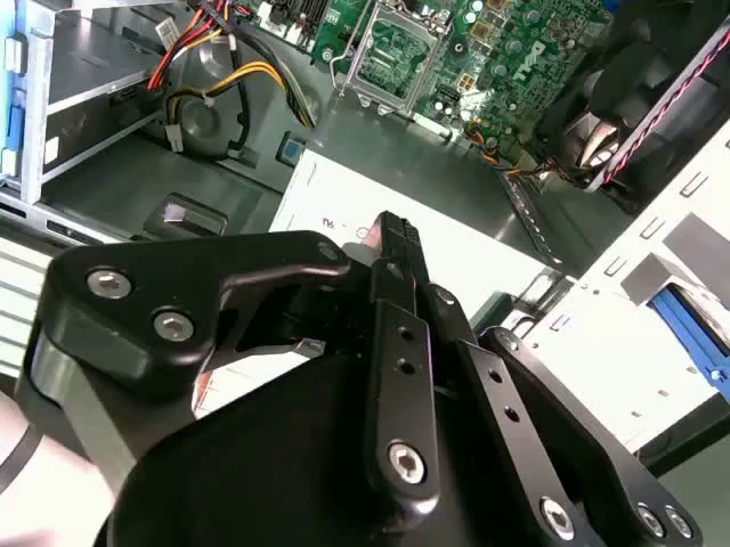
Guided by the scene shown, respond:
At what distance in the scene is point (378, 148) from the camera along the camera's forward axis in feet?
0.79

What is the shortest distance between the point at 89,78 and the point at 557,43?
28.1cm

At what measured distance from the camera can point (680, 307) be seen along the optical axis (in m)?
0.34

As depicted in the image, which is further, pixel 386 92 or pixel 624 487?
pixel 386 92

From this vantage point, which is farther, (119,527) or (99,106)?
(99,106)

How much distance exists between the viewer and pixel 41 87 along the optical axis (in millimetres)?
180

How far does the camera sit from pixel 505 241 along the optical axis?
220 mm

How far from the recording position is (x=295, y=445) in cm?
6.8

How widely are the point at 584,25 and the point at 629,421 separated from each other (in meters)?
0.43

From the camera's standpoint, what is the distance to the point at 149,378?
0.220 ft

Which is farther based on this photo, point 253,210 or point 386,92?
point 253,210

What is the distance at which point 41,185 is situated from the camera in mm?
228

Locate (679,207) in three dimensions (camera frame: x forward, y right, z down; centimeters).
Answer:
(18.5, 13.1, -2.6)

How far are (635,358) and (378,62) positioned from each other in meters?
0.39

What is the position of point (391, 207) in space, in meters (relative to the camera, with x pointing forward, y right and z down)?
(0.209, 0.013, -0.029)

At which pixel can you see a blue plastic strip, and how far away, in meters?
(687, 325), 0.332 meters

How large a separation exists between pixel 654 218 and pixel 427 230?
3.77 inches

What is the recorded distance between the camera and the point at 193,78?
1.058 feet
